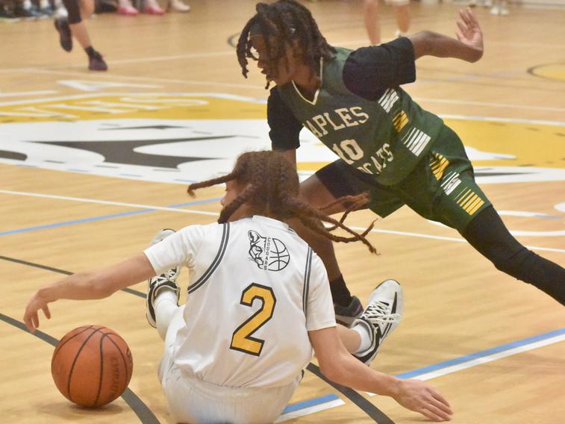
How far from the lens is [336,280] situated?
16.1 ft

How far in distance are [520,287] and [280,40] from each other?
1987 millimetres

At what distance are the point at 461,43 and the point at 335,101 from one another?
1.86 feet

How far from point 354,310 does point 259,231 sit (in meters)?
1.50

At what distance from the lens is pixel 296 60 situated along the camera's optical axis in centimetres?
437

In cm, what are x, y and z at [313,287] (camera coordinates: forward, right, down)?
(357, 10, 23)

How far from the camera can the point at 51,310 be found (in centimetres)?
514

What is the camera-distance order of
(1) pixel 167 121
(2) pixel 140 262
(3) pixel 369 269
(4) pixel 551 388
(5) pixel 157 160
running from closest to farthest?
(2) pixel 140 262
(4) pixel 551 388
(3) pixel 369 269
(5) pixel 157 160
(1) pixel 167 121

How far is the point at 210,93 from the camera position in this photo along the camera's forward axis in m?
12.7

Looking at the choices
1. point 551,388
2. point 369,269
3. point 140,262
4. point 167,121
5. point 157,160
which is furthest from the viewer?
point 167,121

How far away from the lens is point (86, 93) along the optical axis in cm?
1262

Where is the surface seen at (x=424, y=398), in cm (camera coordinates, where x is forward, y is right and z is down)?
(369, 45, 59)

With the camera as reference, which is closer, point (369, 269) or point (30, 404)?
point (30, 404)

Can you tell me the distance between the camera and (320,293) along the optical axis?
3.58 m

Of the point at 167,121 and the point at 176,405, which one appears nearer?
the point at 176,405

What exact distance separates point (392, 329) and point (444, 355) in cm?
32

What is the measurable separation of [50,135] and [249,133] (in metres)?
1.73

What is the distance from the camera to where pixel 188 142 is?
9776mm

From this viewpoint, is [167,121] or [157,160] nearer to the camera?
[157,160]

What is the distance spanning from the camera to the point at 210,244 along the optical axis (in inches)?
138

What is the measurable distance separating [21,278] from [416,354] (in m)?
2.12

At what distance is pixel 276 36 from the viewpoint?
430 cm

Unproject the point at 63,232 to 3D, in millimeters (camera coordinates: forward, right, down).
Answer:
(6733, -1275, 120)
